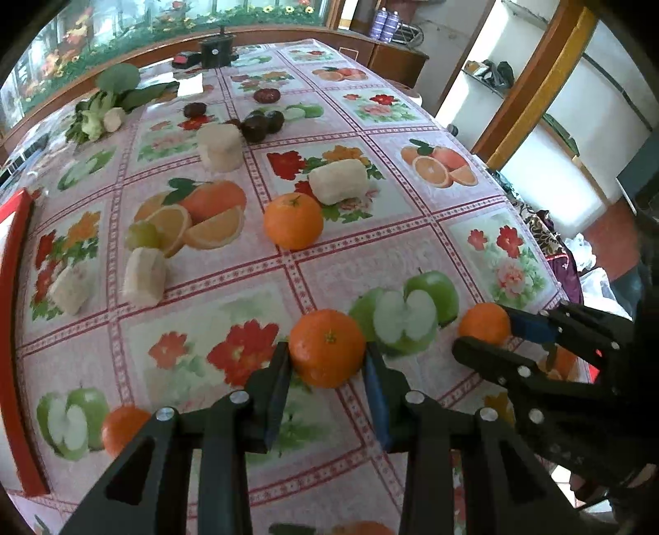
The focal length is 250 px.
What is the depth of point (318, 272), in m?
0.16
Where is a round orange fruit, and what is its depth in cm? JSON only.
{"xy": [325, 342], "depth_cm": 10.5}
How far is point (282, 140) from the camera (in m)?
0.21
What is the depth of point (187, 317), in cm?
12.8
